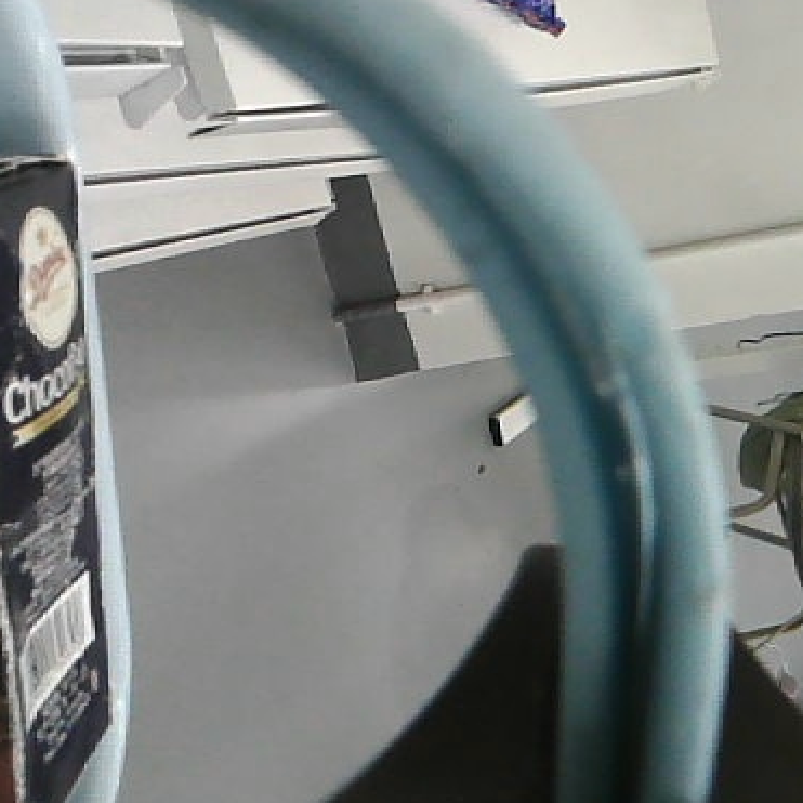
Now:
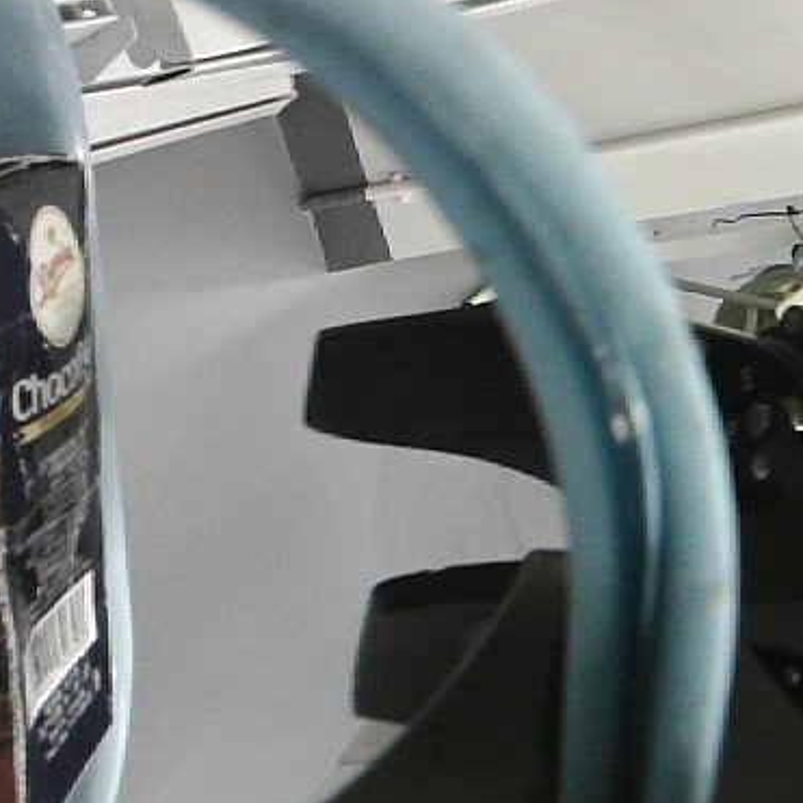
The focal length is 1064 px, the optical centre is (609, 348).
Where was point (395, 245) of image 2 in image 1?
[423, 356]
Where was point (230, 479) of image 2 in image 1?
[248, 584]
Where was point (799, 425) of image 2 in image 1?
moved
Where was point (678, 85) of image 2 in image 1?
[701, 199]
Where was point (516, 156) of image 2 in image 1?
moved
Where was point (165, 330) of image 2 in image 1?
[194, 430]
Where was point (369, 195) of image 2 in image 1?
[400, 307]
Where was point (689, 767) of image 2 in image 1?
on the gripper
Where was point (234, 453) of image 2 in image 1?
[254, 557]
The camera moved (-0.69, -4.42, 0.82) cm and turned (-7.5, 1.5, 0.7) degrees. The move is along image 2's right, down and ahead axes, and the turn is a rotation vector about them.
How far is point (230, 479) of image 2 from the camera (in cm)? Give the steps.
Match in image 1: (248, 584)
Lens distortion: small
Without the rotation = (248, 584) rotated by (7.5, -1.5, -0.7) degrees = (226, 447)
Parallax in y = 447 - 479 = -32 px
Pixels from centre = 447 - 348 = 99 px
Depth = (focal length * move down - pixels from centre * move ahead) / parallax = (1064 * (-4.42) - 99 * 0.82) / (-32) = (-4702.88 - 81.18) / (-32) = -4784.06 / (-32) = 149.5 cm
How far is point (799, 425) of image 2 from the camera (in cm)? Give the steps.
Match in image 1: it moved, so can't triangulate
Estimated depth: about 22.4 cm
